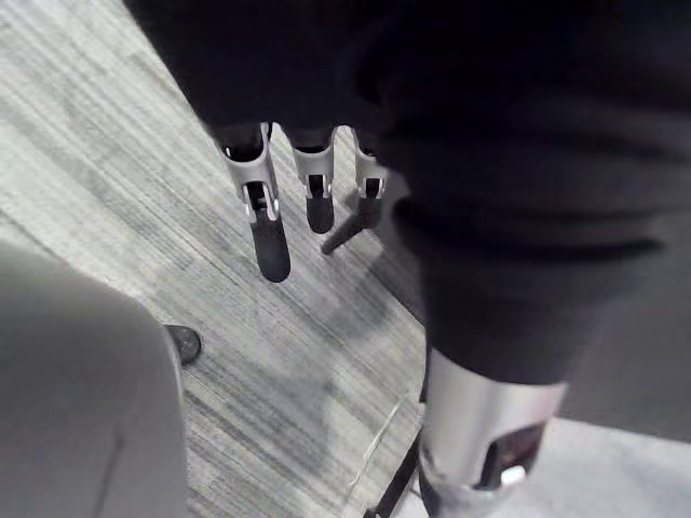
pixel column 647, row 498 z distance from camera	35 cm.
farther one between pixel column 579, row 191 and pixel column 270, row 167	Pixel column 270, row 167.
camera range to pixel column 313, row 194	17 cm.
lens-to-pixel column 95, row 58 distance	51 cm.
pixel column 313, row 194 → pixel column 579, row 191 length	14 cm.
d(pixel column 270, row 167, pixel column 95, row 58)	60 cm.
